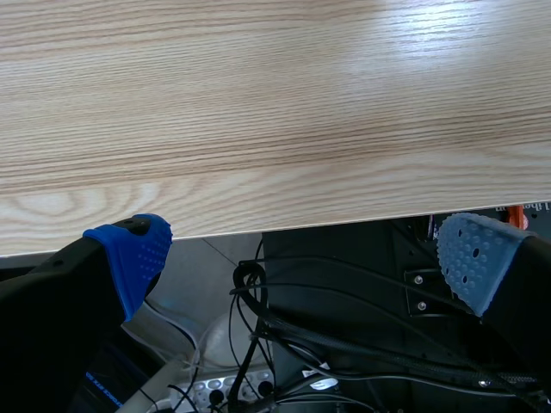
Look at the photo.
| the spot at pixel 495,377 or the spot at pixel 33,187 farther away | the spot at pixel 495,377 |
| the spot at pixel 516,156 or the spot at pixel 471,369 farther away | the spot at pixel 471,369 |
| the spot at pixel 101,375 or the spot at pixel 269,289 farther away | the spot at pixel 101,375 |
| lens-to-spot at pixel 312,194 distance | 19.3 centimeters |
| range the spot at pixel 471,369 to the spot at pixel 495,377 | 2.6 centimeters |
